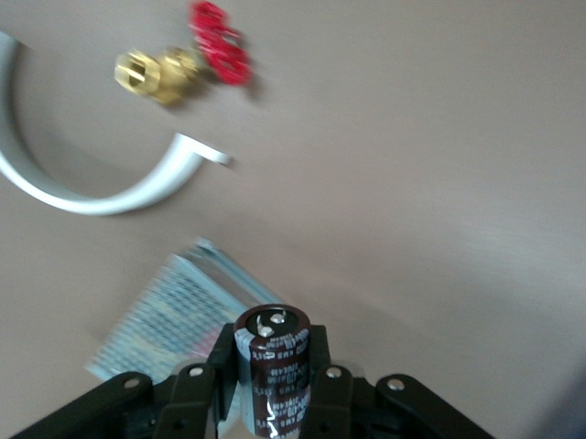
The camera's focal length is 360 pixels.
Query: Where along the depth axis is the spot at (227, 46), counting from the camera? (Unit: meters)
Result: 0.208
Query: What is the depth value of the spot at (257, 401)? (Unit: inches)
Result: 5.4
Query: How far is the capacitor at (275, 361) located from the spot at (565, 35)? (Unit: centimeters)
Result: 27.0
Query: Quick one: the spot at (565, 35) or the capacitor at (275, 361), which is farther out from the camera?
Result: spot at (565, 35)
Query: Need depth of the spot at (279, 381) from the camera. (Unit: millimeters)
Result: 135
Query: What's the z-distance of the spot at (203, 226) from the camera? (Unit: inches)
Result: 10.4
